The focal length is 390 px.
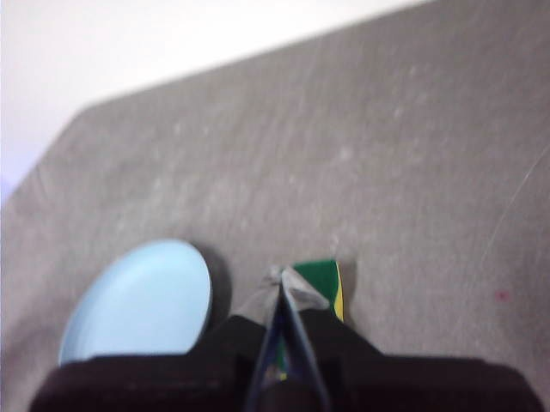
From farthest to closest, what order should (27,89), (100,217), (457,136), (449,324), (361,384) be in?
1. (27,89)
2. (100,217)
3. (457,136)
4. (449,324)
5. (361,384)

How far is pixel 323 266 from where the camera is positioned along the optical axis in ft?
1.185

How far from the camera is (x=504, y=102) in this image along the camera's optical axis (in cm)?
42.7

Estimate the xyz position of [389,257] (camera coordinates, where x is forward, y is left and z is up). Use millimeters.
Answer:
(373, -104, -50)

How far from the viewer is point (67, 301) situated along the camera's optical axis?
0.541 metres

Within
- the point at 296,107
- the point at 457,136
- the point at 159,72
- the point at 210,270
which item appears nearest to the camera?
the point at 457,136

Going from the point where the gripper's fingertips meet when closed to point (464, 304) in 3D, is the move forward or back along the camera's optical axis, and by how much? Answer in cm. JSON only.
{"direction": "forward", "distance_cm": 18.5}

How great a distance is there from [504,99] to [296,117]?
268mm

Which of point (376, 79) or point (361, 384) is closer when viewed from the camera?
point (361, 384)

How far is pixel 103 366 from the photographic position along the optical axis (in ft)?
0.181

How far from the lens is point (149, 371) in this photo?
5.5cm

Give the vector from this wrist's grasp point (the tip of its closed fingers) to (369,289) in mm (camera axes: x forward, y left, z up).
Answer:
(228, -82, -53)

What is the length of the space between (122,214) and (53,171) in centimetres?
33.0

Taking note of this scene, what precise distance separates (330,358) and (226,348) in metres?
0.022

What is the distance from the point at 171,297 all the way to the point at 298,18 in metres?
0.532

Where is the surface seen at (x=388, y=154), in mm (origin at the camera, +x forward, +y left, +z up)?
(454, -124, 59)

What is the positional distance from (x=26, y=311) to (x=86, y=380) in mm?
636

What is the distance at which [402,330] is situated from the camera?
32.8 centimetres

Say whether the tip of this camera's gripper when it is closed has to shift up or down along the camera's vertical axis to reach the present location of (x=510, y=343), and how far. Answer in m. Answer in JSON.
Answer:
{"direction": "down", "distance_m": 0.077}

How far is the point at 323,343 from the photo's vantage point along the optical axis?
0.084 m

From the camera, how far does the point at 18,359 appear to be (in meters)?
0.511

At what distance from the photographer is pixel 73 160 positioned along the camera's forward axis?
0.824 metres

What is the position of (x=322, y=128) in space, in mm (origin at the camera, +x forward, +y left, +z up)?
(536, -57, 106)

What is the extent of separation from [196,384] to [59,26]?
975 millimetres

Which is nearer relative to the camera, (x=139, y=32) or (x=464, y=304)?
(x=464, y=304)

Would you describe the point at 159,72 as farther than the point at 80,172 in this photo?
Yes

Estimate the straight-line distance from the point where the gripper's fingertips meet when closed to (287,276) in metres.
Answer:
0.013
